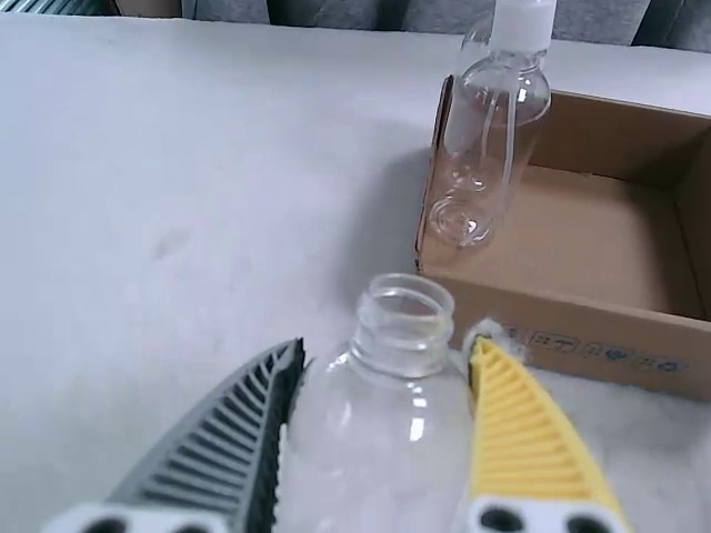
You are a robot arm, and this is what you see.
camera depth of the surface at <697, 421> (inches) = 8.3
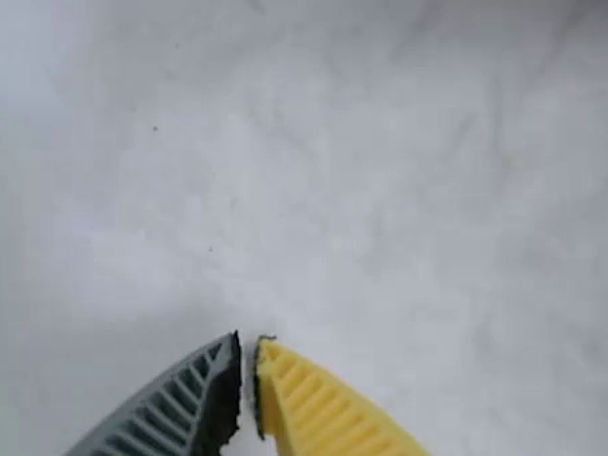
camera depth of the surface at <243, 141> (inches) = 5.5
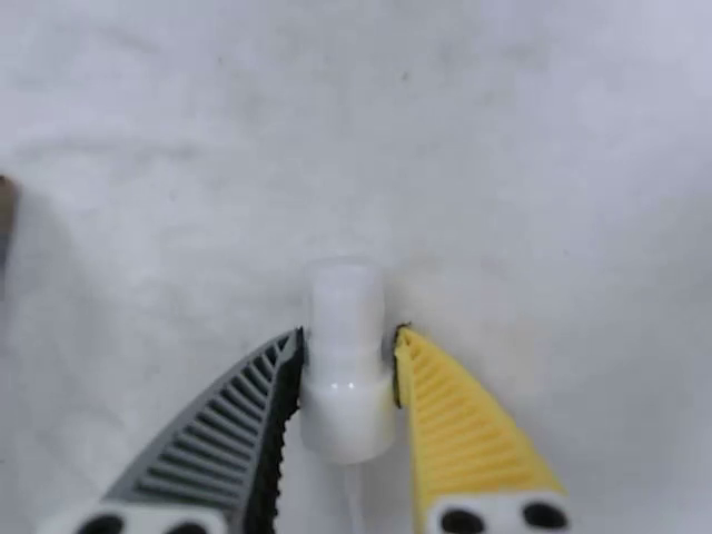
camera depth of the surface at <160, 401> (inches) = 5.9
